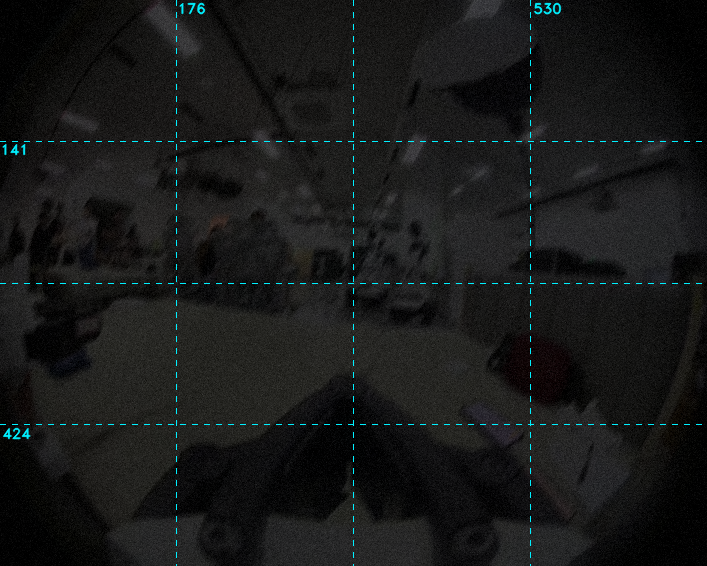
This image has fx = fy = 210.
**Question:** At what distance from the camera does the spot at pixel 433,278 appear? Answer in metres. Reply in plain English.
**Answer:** The spot at pixel 433,278 lies at roughly 3.4 metres from the camera.

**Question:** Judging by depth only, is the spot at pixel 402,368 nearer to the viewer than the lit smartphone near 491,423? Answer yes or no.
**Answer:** No

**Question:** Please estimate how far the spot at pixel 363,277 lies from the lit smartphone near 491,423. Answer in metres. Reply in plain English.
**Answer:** The straight-line distance between the spot at pixel 363,277 and the lit smartphone near 491,423 is 3.7 metres.

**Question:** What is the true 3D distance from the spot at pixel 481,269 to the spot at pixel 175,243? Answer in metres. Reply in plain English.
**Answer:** A string stretched from the spot at pixel 481,269 to the spot at pixel 175,243 would measure 3.8 metres.

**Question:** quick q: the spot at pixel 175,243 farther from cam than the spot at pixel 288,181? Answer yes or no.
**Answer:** No

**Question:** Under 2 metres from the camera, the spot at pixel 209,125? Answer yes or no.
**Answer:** No

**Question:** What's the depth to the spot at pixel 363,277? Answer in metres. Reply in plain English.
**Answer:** From where the picture was taken, the spot at pixel 363,277 is about 4.0 metres away.

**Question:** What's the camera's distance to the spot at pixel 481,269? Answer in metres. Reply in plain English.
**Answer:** Looking through the camera, the spot at pixel 481,269 is about 2.8 metres away.

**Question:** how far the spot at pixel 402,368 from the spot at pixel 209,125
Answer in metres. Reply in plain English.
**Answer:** Taking depth into account, the spot at pixel 402,368 and the spot at pixel 209,125 are 6.9 metres apart.

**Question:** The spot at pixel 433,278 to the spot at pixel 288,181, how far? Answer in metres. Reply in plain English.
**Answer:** The distance separating the spot at pixel 433,278 and the spot at pixel 288,181 is roughly 6.4 metres.

